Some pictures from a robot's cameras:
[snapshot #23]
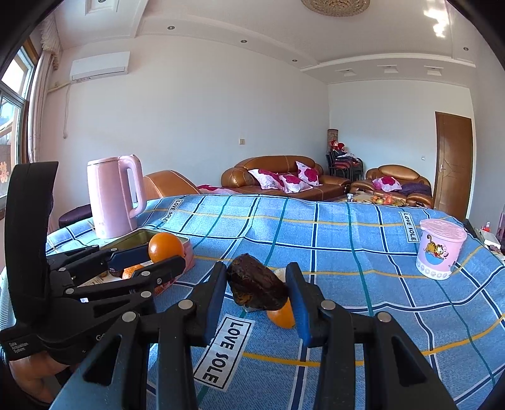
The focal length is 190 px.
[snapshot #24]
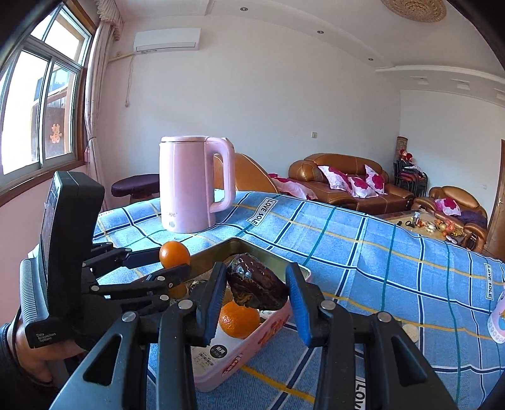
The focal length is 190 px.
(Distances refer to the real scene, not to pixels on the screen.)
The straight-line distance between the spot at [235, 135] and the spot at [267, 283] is 235 cm.
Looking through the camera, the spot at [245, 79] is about 197 cm away.
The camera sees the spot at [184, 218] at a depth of 41 cm.
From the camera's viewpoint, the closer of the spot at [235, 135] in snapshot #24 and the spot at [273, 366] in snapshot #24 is the spot at [273, 366] in snapshot #24.
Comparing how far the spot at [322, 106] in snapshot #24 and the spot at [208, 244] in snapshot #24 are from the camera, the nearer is the spot at [208, 244] in snapshot #24.
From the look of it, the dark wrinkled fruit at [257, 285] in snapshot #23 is 10 cm from the camera.
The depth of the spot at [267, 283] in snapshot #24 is 10 cm.
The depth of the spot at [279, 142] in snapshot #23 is 321 cm.
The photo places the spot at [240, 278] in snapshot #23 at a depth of 11 cm.
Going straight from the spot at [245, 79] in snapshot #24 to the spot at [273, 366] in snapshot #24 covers 261 cm.
